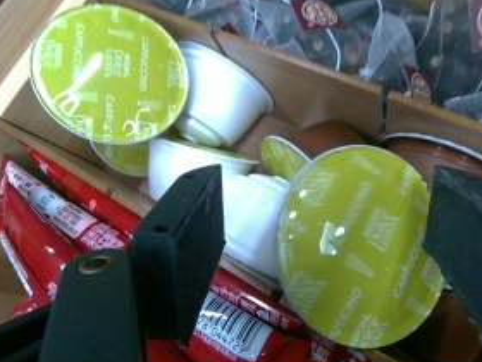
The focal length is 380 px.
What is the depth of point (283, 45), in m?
0.14
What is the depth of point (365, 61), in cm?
14.2
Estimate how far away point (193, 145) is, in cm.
15.4
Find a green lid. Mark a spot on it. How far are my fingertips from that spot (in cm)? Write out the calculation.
Where the fingertips would meet: at (328, 199), depth ~ 11.4 cm
Green lid: at (357, 243), depth ~ 9.8 cm
Ahead = object depth - fingertip depth = 9.8 - 11.4 = -1.6 cm
Right of the fingertips ~ 0.6 cm
Down from the fingertips ~ 1.1 cm
Straight-line distance = sqrt(ahead**2 + right**2 + down**2) = sqrt((-1.6)**2 + 0.6**2 + 1.1**2) = 2.0 cm
